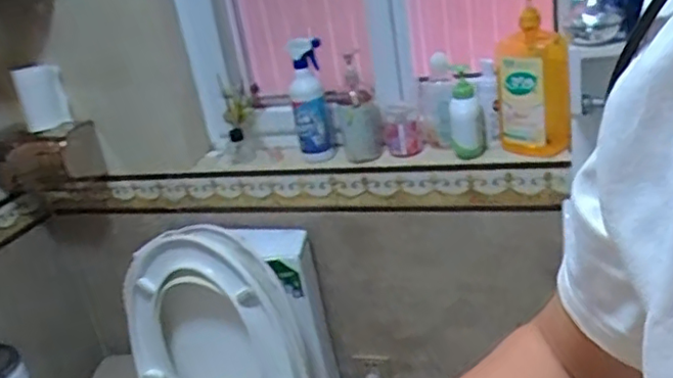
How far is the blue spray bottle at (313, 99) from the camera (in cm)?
124.1
